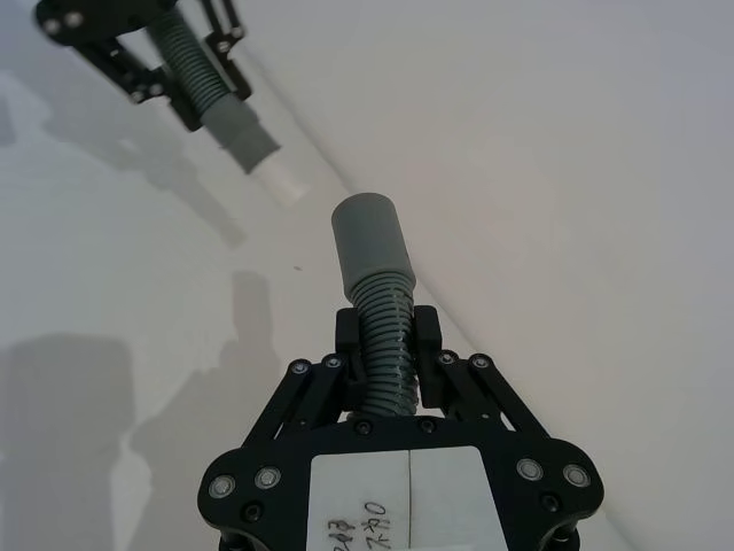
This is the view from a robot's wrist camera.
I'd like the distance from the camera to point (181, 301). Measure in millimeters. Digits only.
270

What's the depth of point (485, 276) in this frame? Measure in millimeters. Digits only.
425

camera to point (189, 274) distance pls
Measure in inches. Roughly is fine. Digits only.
11

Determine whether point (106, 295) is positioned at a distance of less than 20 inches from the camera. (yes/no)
yes

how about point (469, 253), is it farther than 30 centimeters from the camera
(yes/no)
yes

